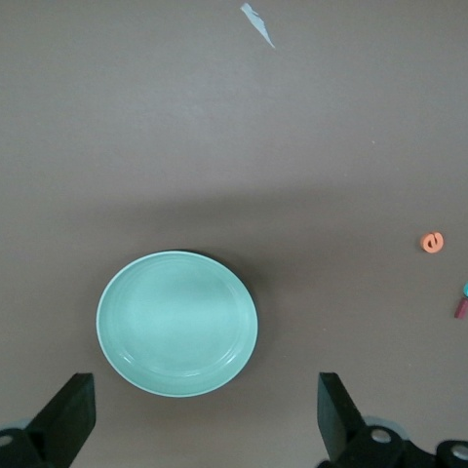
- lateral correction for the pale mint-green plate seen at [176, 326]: Left
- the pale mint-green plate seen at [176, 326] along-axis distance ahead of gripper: 31.8 centimeters
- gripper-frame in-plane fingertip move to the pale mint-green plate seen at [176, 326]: 6.0 centimeters left; 7.9 centimeters down
